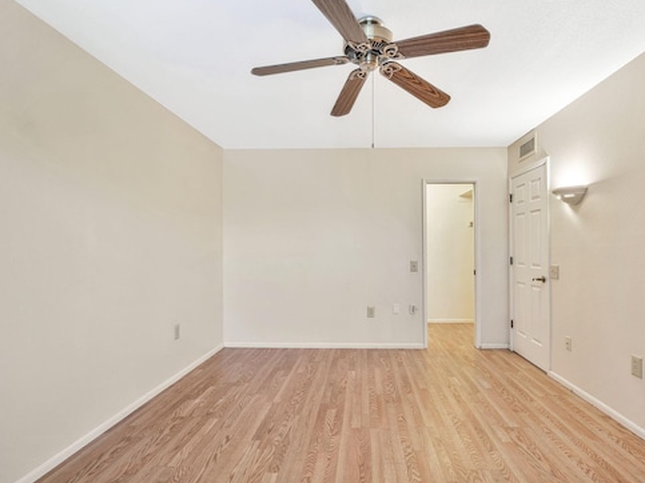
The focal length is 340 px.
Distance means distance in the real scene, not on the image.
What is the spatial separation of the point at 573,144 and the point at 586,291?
1.20m

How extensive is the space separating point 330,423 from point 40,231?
2012mm

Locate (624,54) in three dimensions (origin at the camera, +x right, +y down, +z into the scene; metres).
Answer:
(1.87, -1.16, 1.89)

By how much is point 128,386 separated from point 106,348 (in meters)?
0.40

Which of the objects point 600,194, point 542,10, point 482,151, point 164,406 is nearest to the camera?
point 542,10

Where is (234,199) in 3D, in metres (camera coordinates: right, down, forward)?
(-1.03, -0.51, 4.30)

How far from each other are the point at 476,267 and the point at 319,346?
2.11m

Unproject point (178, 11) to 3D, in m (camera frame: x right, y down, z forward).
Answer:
(-0.71, -1.17, 1.85)

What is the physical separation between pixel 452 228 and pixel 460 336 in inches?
73.5

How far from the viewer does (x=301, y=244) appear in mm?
4180

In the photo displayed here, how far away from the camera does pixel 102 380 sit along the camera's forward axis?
2.36 m

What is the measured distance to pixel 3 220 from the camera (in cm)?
179

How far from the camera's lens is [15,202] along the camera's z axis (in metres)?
1.85

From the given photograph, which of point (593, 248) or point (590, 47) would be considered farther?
point (593, 248)

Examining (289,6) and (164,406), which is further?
(164,406)

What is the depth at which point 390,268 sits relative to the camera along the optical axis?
4011 millimetres

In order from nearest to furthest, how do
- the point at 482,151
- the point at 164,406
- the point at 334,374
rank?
1. the point at 164,406
2. the point at 334,374
3. the point at 482,151

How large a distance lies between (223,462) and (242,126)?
285 cm

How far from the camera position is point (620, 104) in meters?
2.05

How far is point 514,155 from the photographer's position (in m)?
3.61

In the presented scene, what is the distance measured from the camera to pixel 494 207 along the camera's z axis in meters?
3.83

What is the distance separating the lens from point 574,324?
2.51 m
